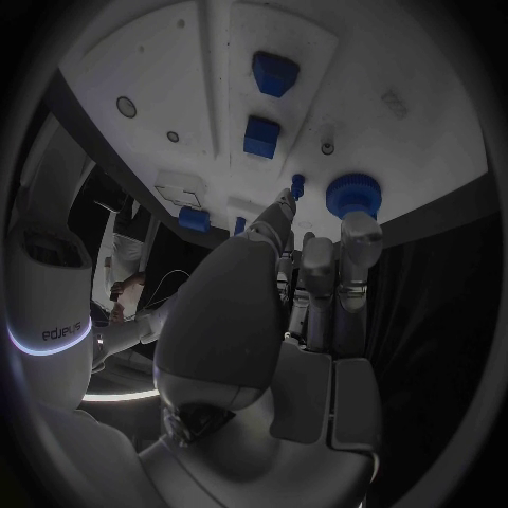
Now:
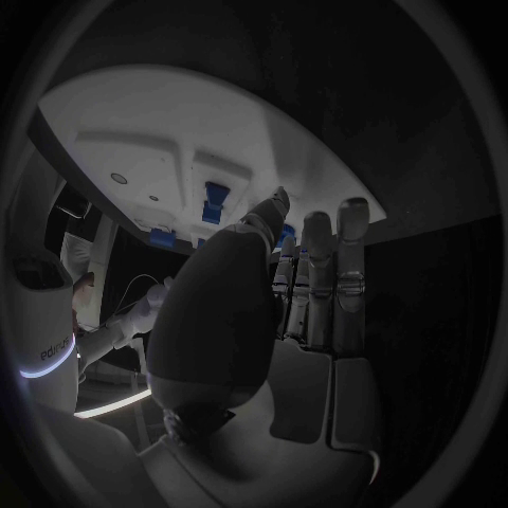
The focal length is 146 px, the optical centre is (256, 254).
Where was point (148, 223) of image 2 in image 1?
[172, 193]
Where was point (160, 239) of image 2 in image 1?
[190, 222]
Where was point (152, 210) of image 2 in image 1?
[177, 173]
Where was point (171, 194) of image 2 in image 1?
[197, 117]
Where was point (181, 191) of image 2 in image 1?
[212, 109]
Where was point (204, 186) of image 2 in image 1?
[253, 74]
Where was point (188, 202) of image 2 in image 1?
[224, 144]
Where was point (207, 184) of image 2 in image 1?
[260, 60]
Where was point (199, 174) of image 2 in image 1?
[245, 37]
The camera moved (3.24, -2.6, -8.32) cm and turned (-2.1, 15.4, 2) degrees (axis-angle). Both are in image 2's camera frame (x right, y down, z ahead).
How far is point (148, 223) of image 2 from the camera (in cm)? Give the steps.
In image 1: (172, 193)
Lens distortion: too large to triangulate
Depth by eye ≈ 22.6 cm
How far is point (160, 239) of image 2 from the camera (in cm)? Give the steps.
In image 1: (190, 222)
Lens distortion: too large to triangulate
Depth by eye ≈ 30.2 cm
